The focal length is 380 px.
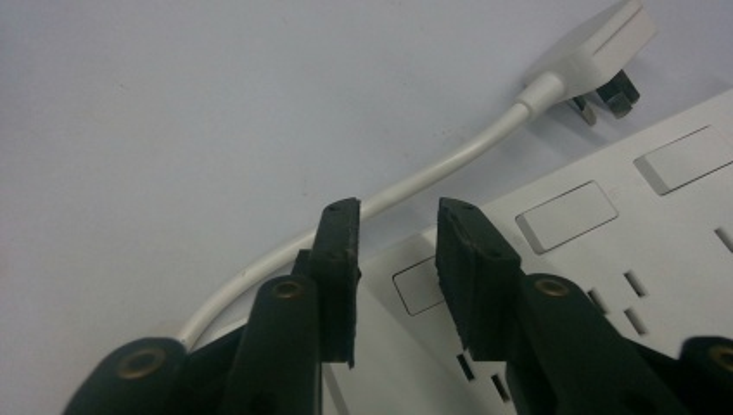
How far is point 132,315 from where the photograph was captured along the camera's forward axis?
0.495 feet

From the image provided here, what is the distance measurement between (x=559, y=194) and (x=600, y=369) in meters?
0.081

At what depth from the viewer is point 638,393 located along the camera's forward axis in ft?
0.156

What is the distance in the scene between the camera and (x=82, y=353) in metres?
0.148

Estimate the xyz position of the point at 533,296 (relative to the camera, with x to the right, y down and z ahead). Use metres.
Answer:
(0.030, 0.016, 0.066)

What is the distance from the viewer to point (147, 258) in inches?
6.21

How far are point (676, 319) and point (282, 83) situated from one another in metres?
0.172

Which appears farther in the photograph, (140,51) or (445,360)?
(140,51)

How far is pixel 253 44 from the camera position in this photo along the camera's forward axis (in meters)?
0.187

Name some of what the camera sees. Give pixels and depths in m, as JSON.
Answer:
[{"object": "plug", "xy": [595, 45], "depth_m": 0.124}]

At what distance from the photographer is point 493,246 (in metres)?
0.076

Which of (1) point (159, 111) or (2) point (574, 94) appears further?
(1) point (159, 111)

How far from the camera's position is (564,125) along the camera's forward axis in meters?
0.155

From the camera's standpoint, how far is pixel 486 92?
16.4 centimetres

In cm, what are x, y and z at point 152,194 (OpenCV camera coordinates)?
(-9.5, -0.5, 16.7)

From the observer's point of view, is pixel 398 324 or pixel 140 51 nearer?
pixel 398 324

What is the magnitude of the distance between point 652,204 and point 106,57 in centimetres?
25.1

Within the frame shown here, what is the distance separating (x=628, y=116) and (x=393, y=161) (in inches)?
3.85
